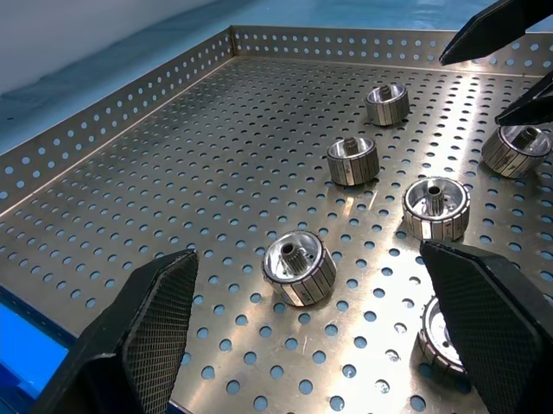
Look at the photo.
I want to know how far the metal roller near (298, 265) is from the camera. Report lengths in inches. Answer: Approx. 7.7in.
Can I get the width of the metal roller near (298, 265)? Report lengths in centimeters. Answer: Approx. 3.9cm.
